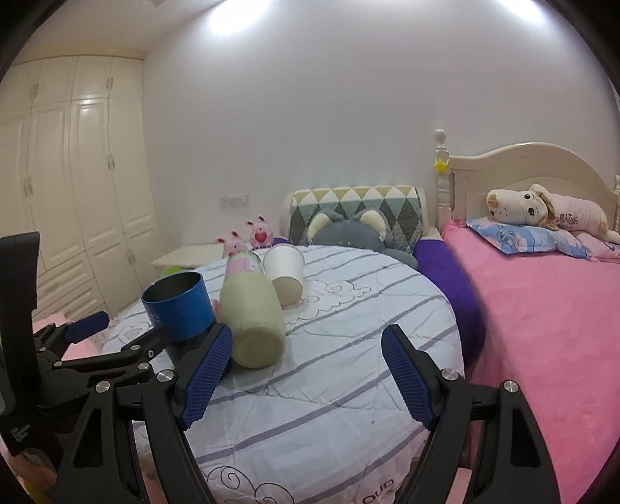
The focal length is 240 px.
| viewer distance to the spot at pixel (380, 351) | 0.2 metres |
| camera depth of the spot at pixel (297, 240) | 1.2 metres |
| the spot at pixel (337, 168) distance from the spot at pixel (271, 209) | 0.5 metres |
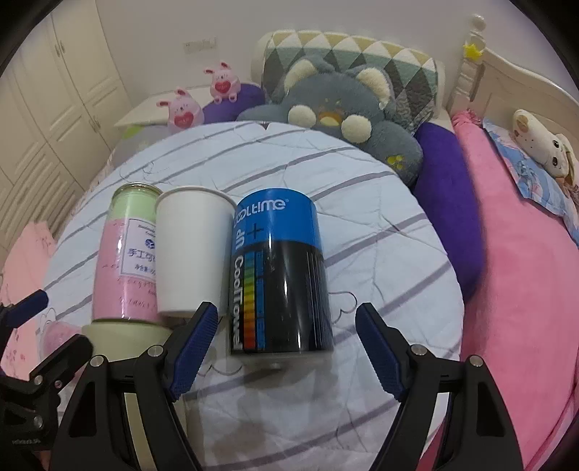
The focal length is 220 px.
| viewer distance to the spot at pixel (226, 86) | 0.6 metres |
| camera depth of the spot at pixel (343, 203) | 0.2 metres |
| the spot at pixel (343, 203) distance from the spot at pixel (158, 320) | 0.2 metres |
